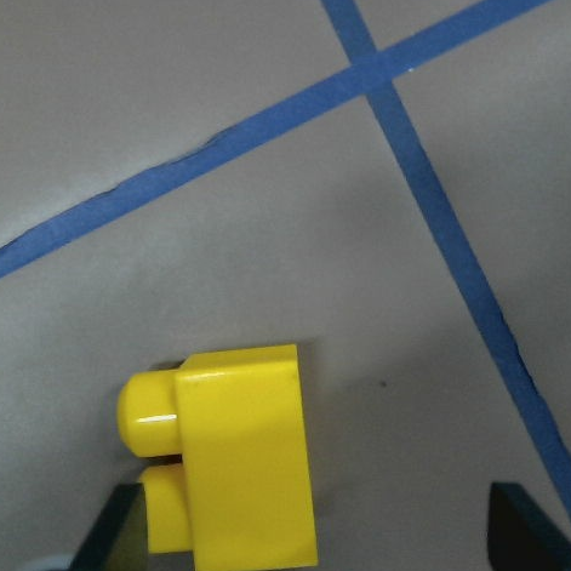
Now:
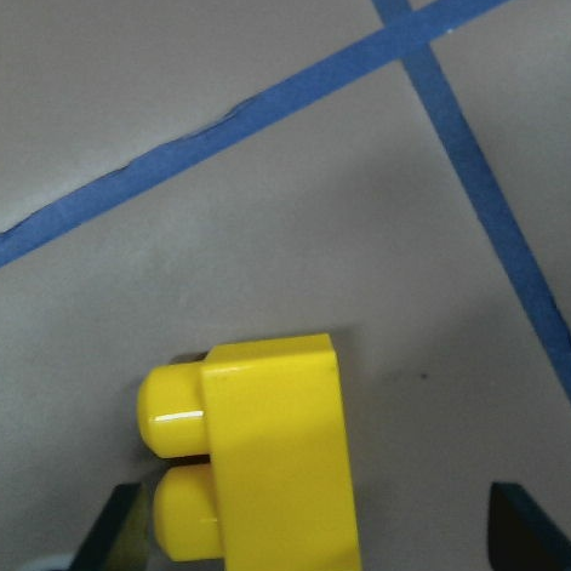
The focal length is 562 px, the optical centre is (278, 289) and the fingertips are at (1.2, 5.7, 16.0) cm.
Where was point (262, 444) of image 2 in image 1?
[229, 445]
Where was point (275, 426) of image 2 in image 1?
[242, 428]
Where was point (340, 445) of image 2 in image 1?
[300, 446]
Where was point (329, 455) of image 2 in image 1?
[290, 454]
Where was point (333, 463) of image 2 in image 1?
[294, 462]
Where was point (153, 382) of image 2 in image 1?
[132, 387]
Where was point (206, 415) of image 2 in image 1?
[179, 418]
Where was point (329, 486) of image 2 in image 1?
[289, 484]
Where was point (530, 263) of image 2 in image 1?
[481, 282]
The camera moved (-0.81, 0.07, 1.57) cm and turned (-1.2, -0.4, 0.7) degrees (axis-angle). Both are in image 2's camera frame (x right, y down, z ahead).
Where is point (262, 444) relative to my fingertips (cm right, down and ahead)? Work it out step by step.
In image 1: (229, 445)
Lens distortion: small
With the camera's turn undone = (229, 445) rotated by (1.2, 0.4, -0.7) degrees = (235, 433)
Disparity in x = 235 − 262 = -27 px
Pixels from centre = 235 − 278 = -43 px
Depth = (focal length × move right − pixels from centre × move ahead) / disparity = (562 × (-0.81) − (-43) × 1.57) / (-27) = (-455.22 − (-67.51)) / (-27) = -387.71 / (-27) = 14.4 cm
Right of the camera = (x − centre x) × depth / focal length = (262 − 278) × 14.4 / 562 = -0.4 cm
Down from the camera = (y − centre y) × depth / focal length = (444 − 289) × 14.4 / 562 = 4.0 cm
Offset = (right, down, depth) − fingertips = (-0.4, 4.0, 14.4) − (1.2, 5.7, 16.0) = (-1.6, -1.7, -1.6) cm
Is that point where the fingertips would close? no
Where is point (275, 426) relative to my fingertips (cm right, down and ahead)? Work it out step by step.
In image 1: (242, 428)
Lens distortion: small
With the camera's turn undone = (242, 428) rotated by (1.2, 0.4, -0.7) degrees = (248, 416)
Disparity in x = 248 − 275 = -27 px
Pixels from centre = 248 − 278 = -30 px
Depth = (focal length × move right − pixels from centre × move ahead) / disparity = (562 × (-0.81) − (-30) × 1.57) / (-27) = (-455.22 − (-47.1)) / (-27) = -408.12 / (-27) = 15.1 cm
Right of the camera = (x − centre x) × depth / focal length = (275 − 278) × 15.1 / 562 = -0.1 cm
Down from the camera = (y − centre y) × depth / focal length = (426 − 289) × 15.1 / 562 = 3.7 cm
Offset = (right, down, depth) − fingertips = (-0.1, 3.7, 15.1) − (1.2, 5.7, 16.0) = (-1.3, -2.0, -0.9) cm
Is that point where the fingertips would close? no
